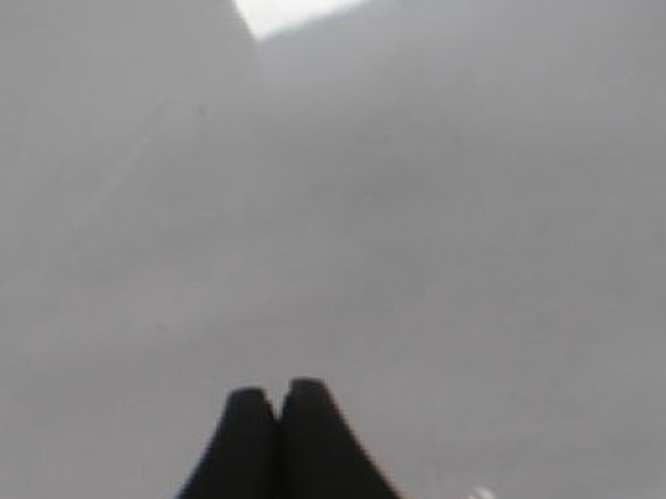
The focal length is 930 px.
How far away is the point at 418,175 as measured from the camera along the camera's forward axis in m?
0.25

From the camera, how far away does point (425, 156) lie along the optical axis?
0.25 metres

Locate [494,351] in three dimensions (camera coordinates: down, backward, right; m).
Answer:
(0.026, -0.244, 0.041)

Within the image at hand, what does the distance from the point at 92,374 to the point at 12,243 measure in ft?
0.15

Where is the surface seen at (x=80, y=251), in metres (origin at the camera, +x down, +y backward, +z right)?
(0.001, -0.270, -0.074)

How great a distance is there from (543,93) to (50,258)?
0.486 ft

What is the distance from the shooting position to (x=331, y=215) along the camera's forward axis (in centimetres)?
25.5

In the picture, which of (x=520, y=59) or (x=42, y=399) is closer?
(x=520, y=59)

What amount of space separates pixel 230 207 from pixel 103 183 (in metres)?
0.04

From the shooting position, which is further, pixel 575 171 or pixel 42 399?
pixel 42 399

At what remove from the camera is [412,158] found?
0.25 meters

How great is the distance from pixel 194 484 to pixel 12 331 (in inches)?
7.92

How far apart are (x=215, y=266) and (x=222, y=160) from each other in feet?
0.10

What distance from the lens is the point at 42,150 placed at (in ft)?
0.90

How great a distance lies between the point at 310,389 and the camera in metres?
0.11

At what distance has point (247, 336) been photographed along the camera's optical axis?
0.847ft

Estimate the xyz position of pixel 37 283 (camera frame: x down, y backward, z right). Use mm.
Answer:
(10, -273, -88)

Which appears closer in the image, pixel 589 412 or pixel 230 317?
pixel 589 412

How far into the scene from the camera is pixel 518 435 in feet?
0.80

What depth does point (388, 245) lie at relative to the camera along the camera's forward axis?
251 millimetres

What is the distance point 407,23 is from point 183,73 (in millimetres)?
66
